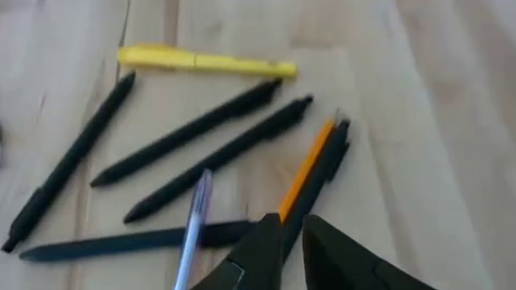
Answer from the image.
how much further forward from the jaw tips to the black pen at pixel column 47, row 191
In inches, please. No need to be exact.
5 inches forward.
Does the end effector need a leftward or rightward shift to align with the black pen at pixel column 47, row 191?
Left, as far as I can tell.
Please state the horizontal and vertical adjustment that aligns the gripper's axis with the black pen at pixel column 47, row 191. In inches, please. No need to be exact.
The in-plane displacement from the gripper axis to the black pen at pixel column 47, row 191 amounts to 6 inches left and 2 inches down.
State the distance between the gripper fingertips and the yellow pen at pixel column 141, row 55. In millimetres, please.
The fingertips are 256 millimetres from the yellow pen at pixel column 141, row 55.
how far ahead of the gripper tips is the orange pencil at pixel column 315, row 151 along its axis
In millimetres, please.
I'd say 143 millimetres.
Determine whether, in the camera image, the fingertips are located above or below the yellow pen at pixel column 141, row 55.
The fingertips appear below the yellow pen at pixel column 141, row 55 in the camera image.
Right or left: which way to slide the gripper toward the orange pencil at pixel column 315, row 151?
Right for the orange pencil at pixel column 315, row 151.
